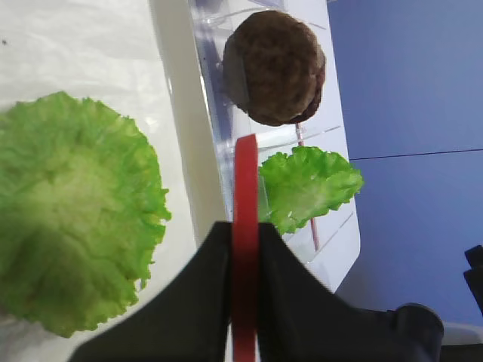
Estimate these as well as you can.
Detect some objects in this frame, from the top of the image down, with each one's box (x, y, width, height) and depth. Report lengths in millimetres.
brown burger patty: [223, 11, 102, 115]; 299 mm
green lettuce leaf: [0, 92, 171, 245]; 188 mm
green lettuce leaf: [259, 146, 105, 88]; 336 mm

